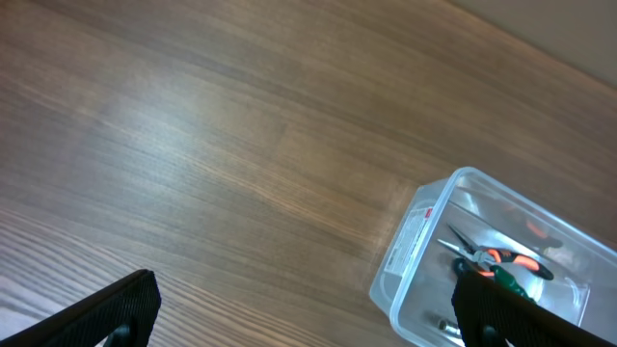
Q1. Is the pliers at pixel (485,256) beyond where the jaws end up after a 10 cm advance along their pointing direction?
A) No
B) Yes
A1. B

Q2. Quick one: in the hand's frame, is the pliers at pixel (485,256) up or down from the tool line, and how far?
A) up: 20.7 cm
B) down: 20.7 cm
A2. B

